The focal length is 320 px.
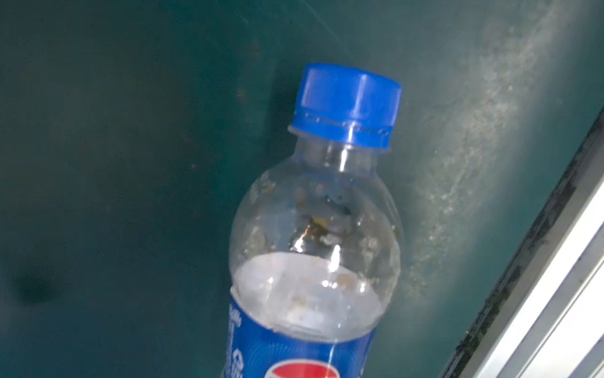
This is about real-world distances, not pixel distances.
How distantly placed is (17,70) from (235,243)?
0.132 metres

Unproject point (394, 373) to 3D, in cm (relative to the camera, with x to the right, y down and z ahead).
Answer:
(4.9, 9.2, 15.8)

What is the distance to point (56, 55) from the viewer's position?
0.142 metres

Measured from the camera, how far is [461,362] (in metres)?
0.154

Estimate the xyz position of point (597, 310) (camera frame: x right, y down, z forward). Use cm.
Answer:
(13.1, 5.0, 13.5)

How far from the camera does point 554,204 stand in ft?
0.445

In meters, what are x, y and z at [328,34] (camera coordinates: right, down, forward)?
(0.010, -0.052, 0.128)

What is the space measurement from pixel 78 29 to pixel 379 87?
129 mm

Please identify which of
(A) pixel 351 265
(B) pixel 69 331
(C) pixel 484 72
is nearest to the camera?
(A) pixel 351 265

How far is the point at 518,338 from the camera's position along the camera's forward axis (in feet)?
0.471

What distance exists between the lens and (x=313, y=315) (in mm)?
86

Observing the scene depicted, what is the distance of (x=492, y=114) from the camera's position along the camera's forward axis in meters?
0.127

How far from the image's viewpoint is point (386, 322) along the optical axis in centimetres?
15.2

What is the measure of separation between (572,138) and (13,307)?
296 millimetres

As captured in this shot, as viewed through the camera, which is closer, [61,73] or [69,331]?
[61,73]

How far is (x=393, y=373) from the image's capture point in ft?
0.519

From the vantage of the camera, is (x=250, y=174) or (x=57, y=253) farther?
(x=57, y=253)

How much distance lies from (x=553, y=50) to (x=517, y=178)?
0.043 metres

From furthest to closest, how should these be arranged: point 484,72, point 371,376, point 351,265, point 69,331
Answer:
point 69,331, point 371,376, point 484,72, point 351,265

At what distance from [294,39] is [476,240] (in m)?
0.109

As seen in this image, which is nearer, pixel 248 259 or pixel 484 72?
pixel 248 259

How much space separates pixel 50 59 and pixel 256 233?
0.411 feet

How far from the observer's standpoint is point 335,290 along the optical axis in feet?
0.277
